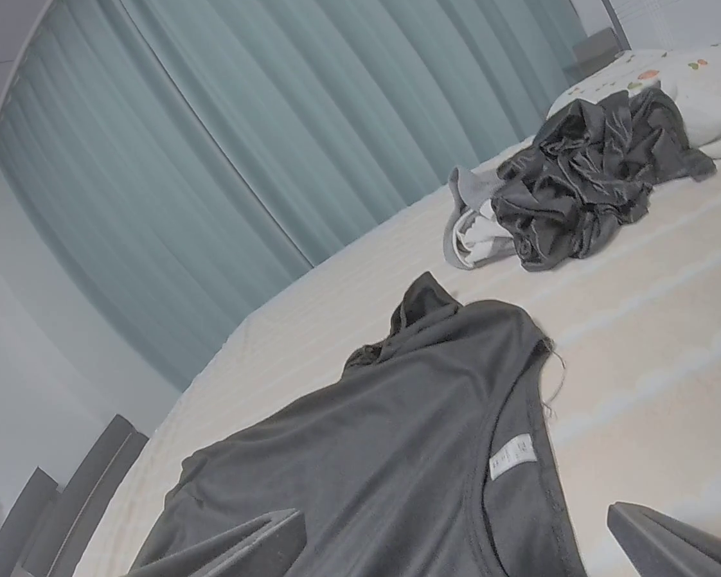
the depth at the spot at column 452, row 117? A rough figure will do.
I'd say 139 centimetres.

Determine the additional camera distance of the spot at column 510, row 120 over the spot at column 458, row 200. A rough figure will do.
Roughly 89 centimetres.

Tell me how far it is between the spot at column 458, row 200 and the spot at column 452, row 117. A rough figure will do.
About 115 centimetres apart.

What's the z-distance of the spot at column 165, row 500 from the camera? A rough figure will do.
I'd estimate 49 centimetres.

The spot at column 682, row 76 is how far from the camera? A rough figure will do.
Looks like 28 centimetres.

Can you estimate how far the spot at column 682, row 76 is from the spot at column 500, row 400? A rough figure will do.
It comes to 50 centimetres.

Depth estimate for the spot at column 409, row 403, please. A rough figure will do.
27 centimetres from the camera.

